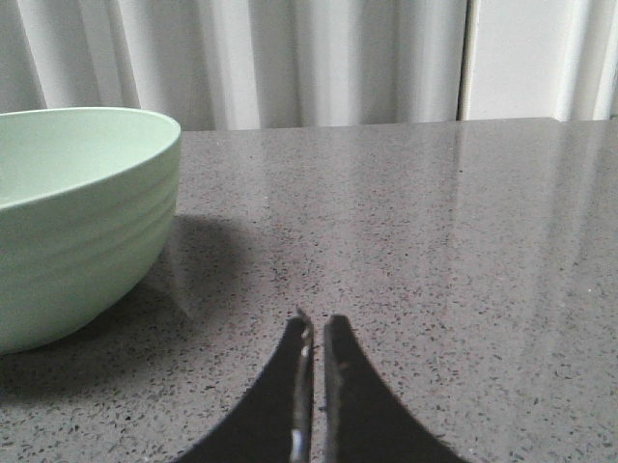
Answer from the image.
The spot at (564,26) has a depth from the camera of 23.0 inches.
The camera is separated from the spot at (197,335) by 10.0 inches.
From the viewpoint of this photo, the spot at (329,93) is 25.9 inches away.
For the spot at (17,217) versus the spot at (364,236), closer to the camera is the spot at (17,217).
